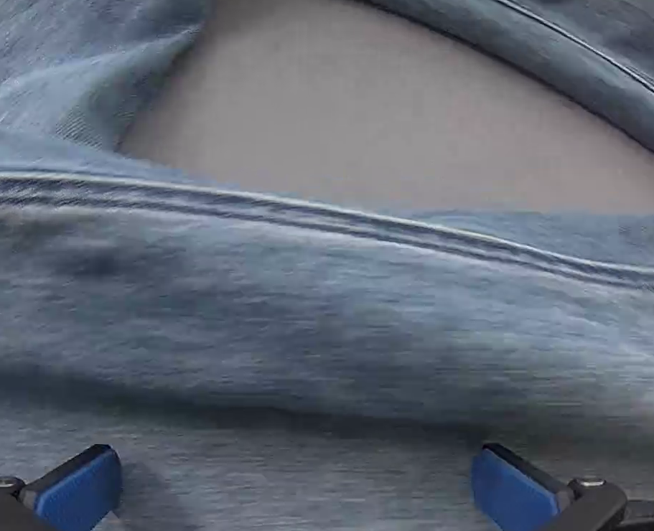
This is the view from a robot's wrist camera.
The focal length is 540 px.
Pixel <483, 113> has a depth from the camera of 8 inches.
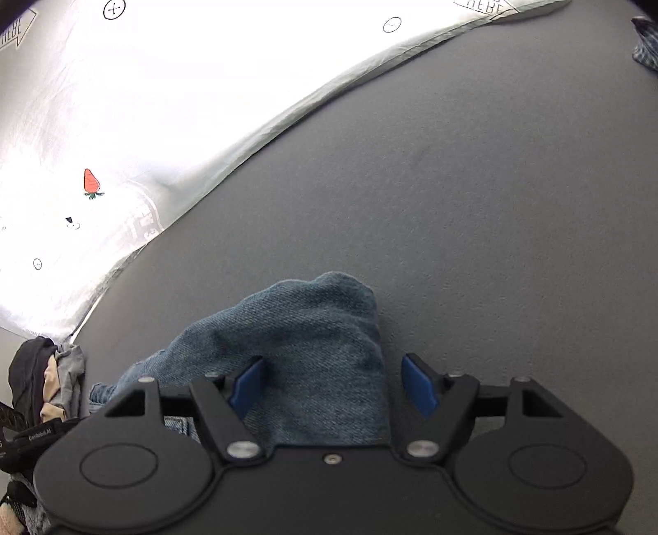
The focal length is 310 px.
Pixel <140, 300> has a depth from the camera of 15 inches.
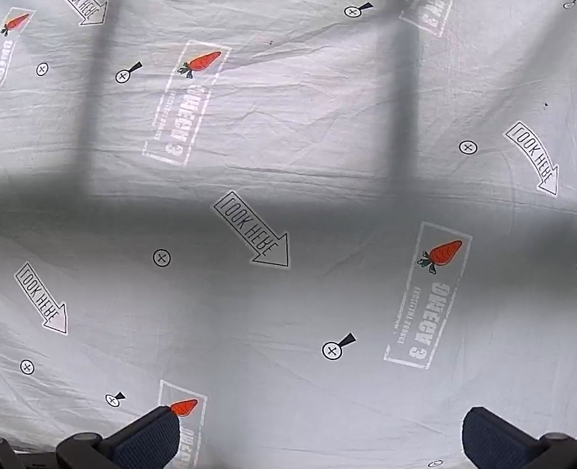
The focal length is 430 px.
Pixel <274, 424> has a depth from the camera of 25 inches.
